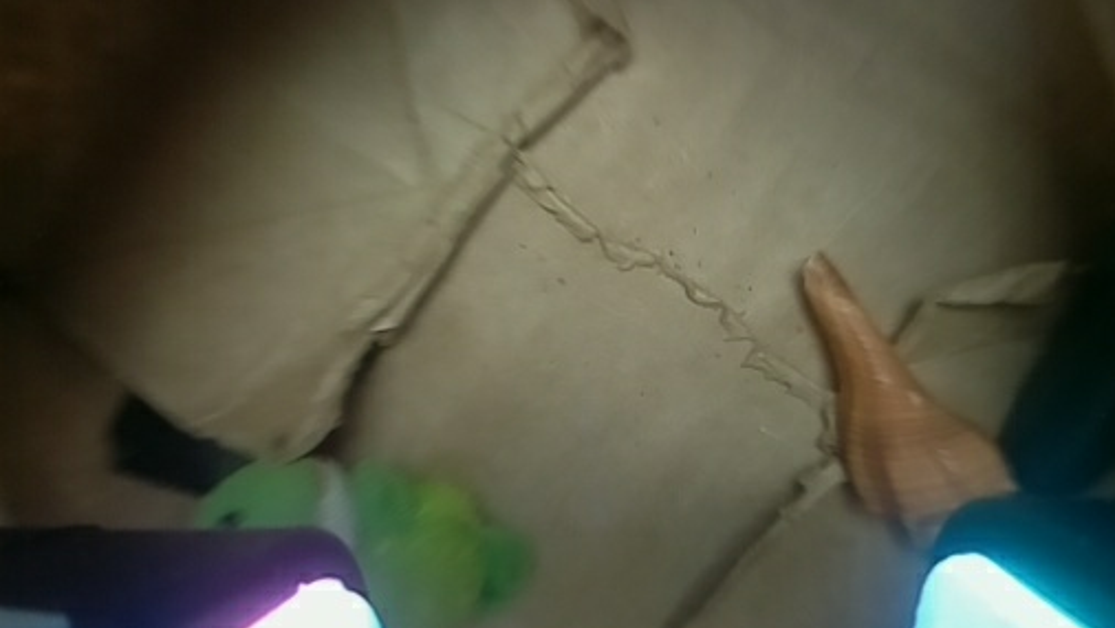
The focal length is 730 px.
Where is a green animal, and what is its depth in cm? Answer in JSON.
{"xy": [421, 536], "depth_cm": 15.3}
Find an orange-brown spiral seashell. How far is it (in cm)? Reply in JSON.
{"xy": [884, 408], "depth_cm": 16.3}
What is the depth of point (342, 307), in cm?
16.9
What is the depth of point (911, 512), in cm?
15.8
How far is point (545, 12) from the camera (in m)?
0.17
